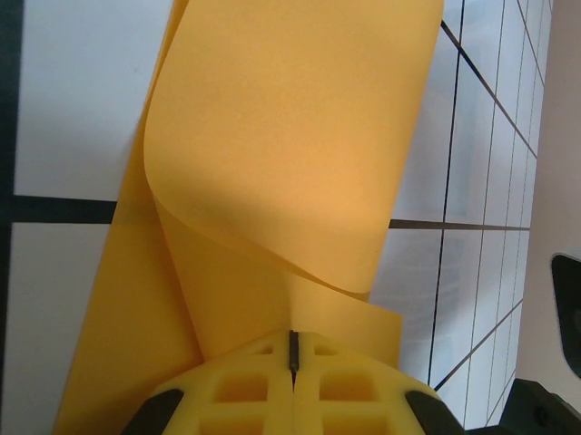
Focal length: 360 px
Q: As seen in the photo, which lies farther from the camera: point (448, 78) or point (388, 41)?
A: point (448, 78)
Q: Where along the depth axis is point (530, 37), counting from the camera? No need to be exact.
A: 37 centimetres
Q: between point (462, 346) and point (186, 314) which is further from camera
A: point (462, 346)
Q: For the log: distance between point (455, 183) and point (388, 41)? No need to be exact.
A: 11 centimetres
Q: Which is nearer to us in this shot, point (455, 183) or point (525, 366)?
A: point (455, 183)
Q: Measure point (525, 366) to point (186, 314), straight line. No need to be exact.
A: 63 centimetres
